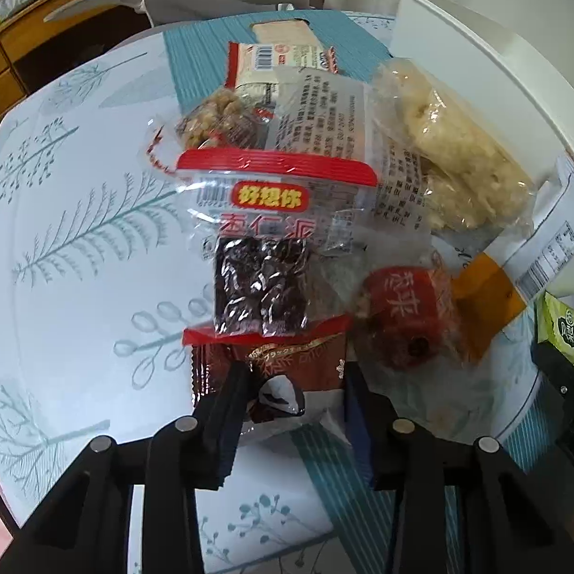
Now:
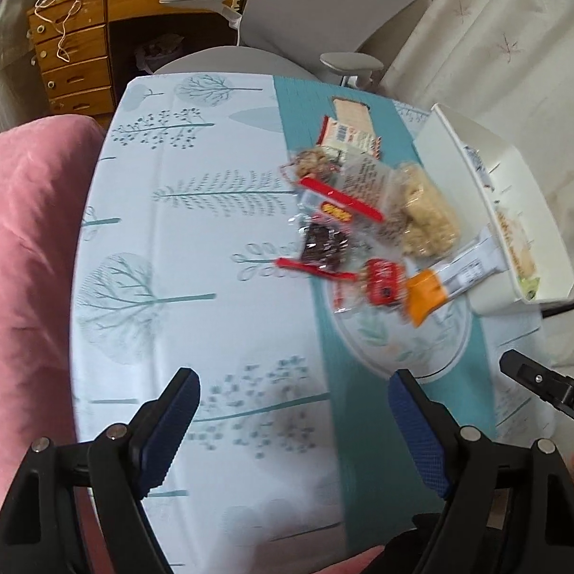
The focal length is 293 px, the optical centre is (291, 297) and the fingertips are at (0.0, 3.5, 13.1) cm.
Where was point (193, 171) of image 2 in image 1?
[50, 214]
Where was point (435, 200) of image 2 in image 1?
[472, 119]
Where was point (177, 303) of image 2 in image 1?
[70, 443]
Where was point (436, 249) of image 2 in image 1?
[492, 213]
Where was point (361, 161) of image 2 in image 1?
[301, 83]
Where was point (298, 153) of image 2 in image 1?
[188, 114]
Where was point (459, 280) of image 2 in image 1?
[542, 269]
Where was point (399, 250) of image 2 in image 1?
[423, 235]
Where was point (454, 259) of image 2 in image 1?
[530, 231]
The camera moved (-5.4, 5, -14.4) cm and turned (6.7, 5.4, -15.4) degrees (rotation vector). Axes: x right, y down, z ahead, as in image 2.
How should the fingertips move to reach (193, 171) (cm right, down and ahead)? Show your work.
Match in image 1: (50, 214)
Lens distortion: too large to triangulate
Estimated depth ≈ 27.9 cm
Right of the camera ≈ -10.4 cm
Down from the camera ≈ -13.4 cm
Offset = (right, down, depth) − fingertips = (-10.4, -13.4, 27.9) − (0.0, 3.5, 13.1) = (-10.4, -16.9, 14.8) cm
Would closing now pinch that exact spot? no
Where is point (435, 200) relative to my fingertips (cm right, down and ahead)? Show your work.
Match in image 1: (472, 119)
Lens distortion: too large to triangulate
Estimated depth ≈ 26.1 cm
Right of the camera ≈ 14.7 cm
Down from the camera ≈ -9.9 cm
Offset = (right, down, depth) − fingertips = (14.7, -9.9, 26.1) − (0.0, 3.5, 13.1) = (14.7, -13.4, 13.0) cm
Would closing now pinch that exact spot? no
